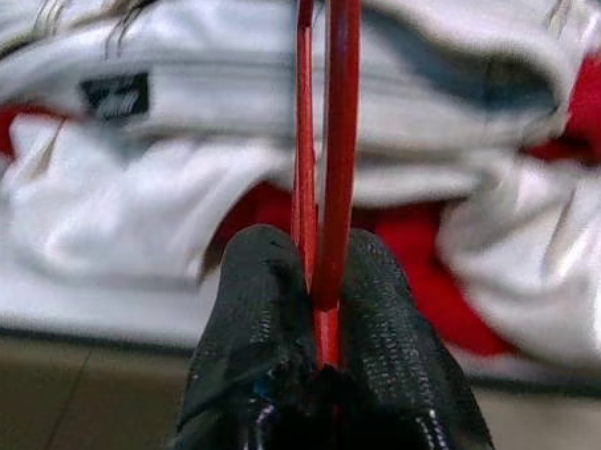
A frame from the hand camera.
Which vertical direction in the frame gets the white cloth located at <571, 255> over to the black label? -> up
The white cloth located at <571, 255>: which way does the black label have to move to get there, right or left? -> right
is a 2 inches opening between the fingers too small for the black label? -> no
